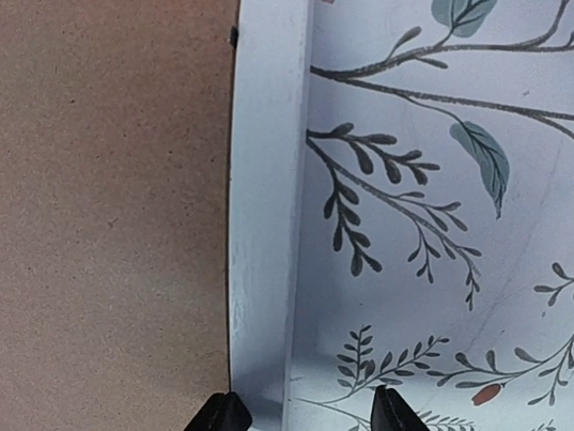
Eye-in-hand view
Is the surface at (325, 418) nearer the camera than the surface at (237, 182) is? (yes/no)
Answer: no
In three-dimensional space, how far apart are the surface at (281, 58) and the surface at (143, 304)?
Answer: 0.075m
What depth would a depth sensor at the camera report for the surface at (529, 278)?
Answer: 0.090m
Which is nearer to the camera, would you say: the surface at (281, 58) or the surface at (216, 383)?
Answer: the surface at (281, 58)
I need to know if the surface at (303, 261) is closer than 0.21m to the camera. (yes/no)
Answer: yes
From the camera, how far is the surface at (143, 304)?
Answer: 0.097m
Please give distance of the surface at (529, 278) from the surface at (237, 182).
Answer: 0.087m
